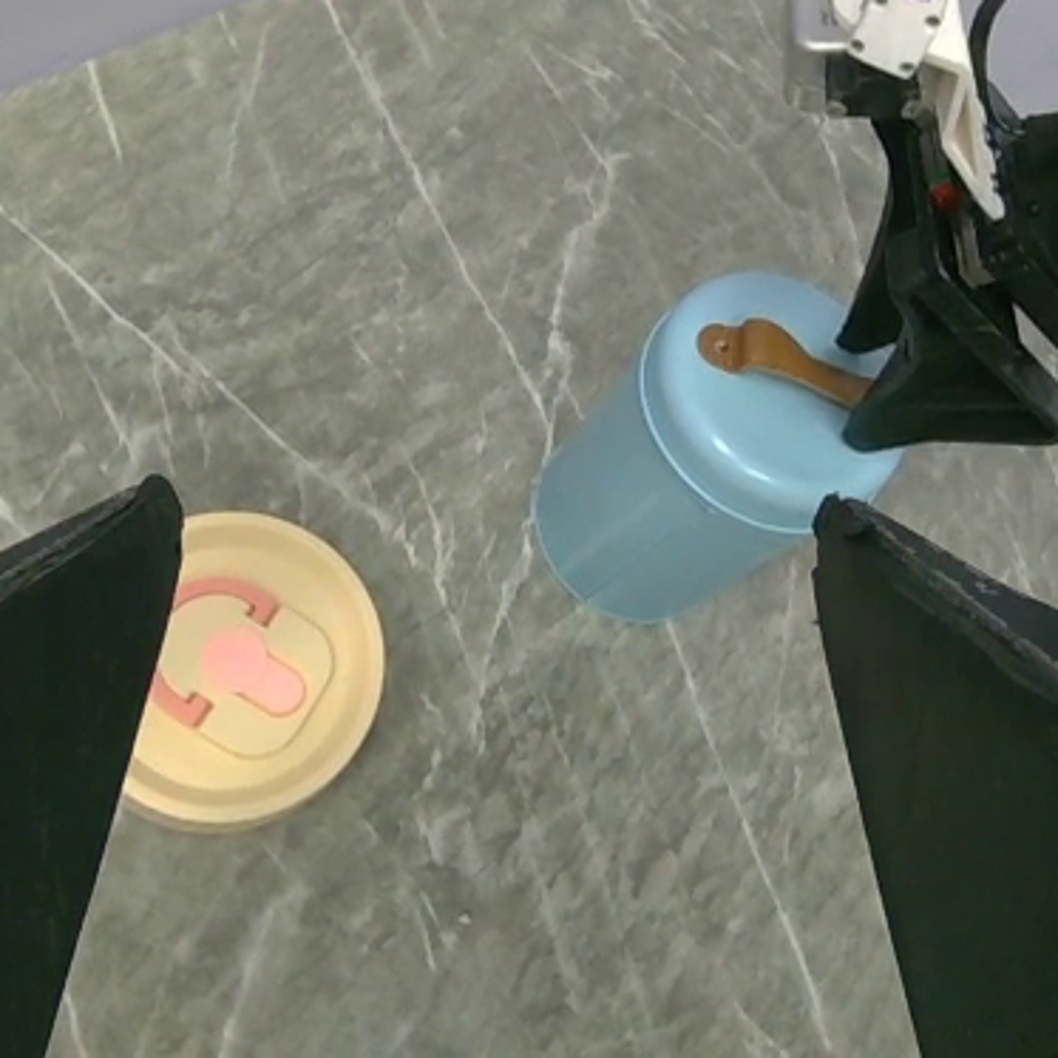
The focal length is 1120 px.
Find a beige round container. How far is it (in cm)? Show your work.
Location: (268, 682)
Edges: (232, 826), (301, 530)
Apparent size = sqrt((301 - 232)**2 + (826 - 530)**2) = 304 px
Real size ~ 11.1 cm
Depth = focal length * real size / apparent size = 1120 * 11.1 / 304 = 40.9 cm
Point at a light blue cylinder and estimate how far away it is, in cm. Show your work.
Location: (696, 477)
Edges: (645, 349), (778, 557)
Apparent size = sqrt((778 - 645)**2 + (557 - 349)**2) = 247 px
Real size ~ 9.8 cm
Depth = focal length * real size / apparent size = 1120 * 9.8 / 247 = 44.4 cm
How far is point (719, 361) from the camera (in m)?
0.417
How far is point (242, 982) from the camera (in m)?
0.423
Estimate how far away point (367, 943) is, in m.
0.444
